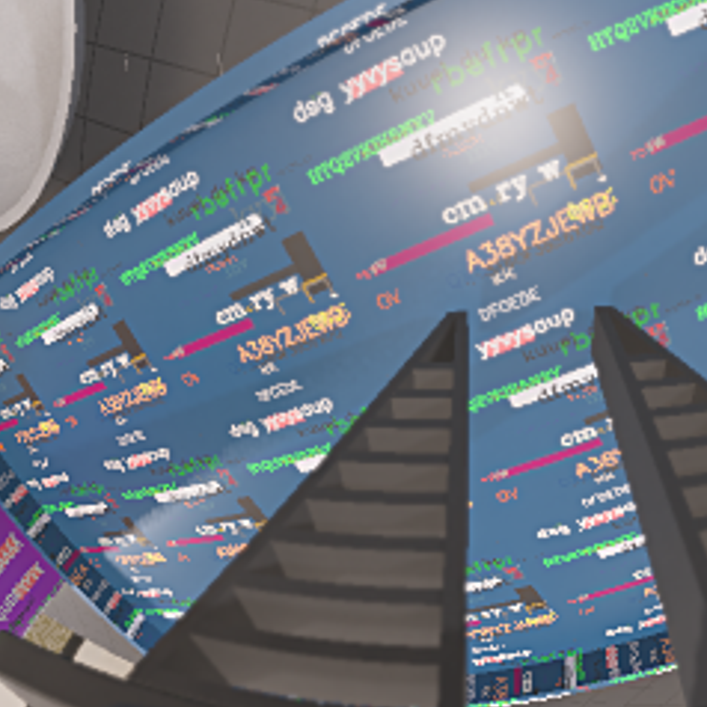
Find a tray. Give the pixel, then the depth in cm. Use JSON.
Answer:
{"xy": [527, 194], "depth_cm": 9.6}

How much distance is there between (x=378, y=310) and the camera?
0.382ft

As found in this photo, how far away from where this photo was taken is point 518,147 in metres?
0.092

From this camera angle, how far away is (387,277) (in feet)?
0.368

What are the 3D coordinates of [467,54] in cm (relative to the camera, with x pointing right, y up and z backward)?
(1.9, 5.1, -8.6)

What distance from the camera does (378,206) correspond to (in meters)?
0.105

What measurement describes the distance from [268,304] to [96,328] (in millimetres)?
55

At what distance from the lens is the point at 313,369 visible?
0.129 meters

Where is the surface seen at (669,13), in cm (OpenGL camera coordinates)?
(5.3, 5.6, -7.2)

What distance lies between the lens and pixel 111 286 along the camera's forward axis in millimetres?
135

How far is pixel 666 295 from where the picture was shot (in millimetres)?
98

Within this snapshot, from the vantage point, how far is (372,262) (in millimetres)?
111
